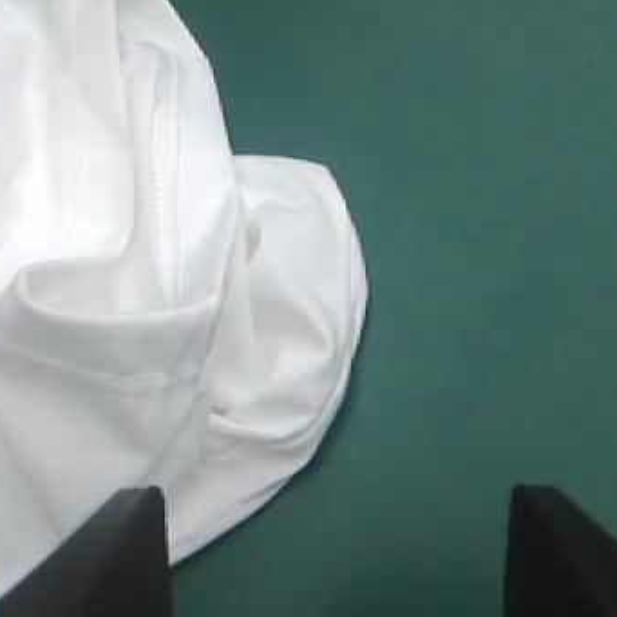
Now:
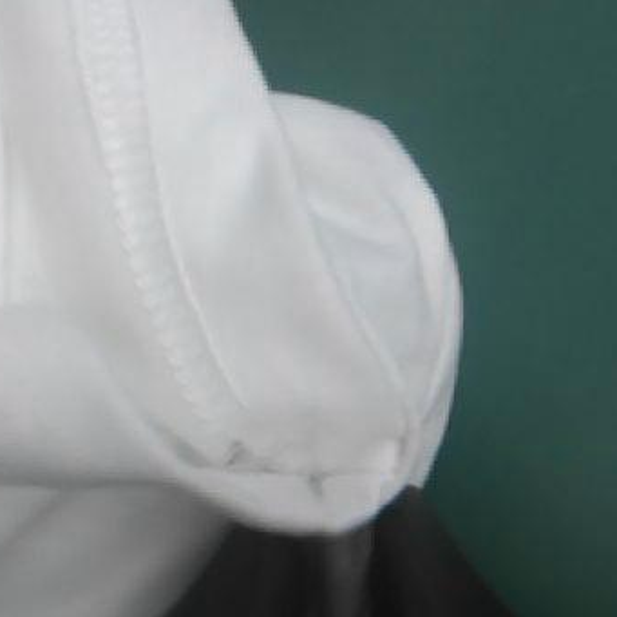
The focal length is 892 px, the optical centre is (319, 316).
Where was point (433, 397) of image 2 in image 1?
[361, 275]
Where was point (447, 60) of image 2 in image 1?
[353, 127]
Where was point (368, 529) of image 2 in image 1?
on the gripper
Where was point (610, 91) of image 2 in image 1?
[434, 129]
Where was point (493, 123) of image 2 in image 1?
[379, 152]
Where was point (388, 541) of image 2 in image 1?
on the gripper
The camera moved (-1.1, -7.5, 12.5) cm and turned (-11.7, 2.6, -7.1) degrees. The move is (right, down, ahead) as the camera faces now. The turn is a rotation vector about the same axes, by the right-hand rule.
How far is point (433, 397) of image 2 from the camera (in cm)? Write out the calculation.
Same point in image 1: (361, 275)
Lens distortion: small
Without the rotation = (361, 275) rotated by (11.7, -2.6, 7.1) degrees = (338, 92)
Disparity in y = 92 - 397 = -305 px
Pixels from centre = 92 - 316 = -224 px
Depth = (focal length * move down - pixels from centre * move ahead) / disparity = (892 * (-7.5) - (-224) * 12.5) / (-305) = (-6690 - (-2800)) / (-305) = -3890 / (-305) = 12.8 cm
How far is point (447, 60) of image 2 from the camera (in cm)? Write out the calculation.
Same point in image 1: (353, 127)
Lens distortion: small
Without the rotation = (353, 127) rotated by (11.7, -2.6, 7.1) degrees = (350, -70)
Disparity in y = -70 - 60 = -130 px
Pixels from centre = -70 - 316 = -386 px
Depth = (focal length * move down - pixels from centre * move ahead) / disparity = (892 * (-7.5) - (-386) * 12.5) / (-130) = (-6690 - (-4825)) / (-130) = -1865 / (-130) = 14.3 cm
